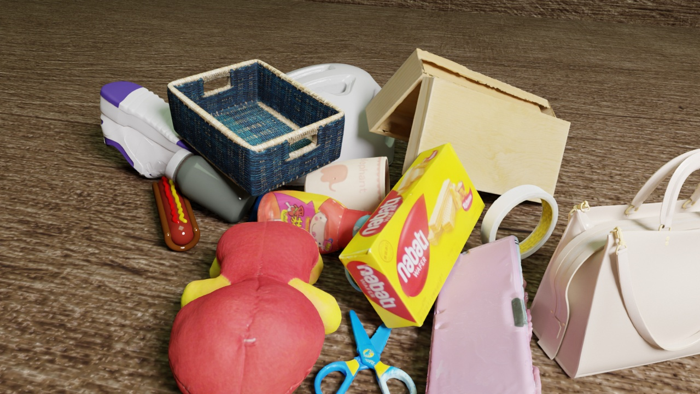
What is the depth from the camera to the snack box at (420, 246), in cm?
51.7
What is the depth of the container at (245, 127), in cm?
63.4
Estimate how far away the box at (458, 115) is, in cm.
68.4
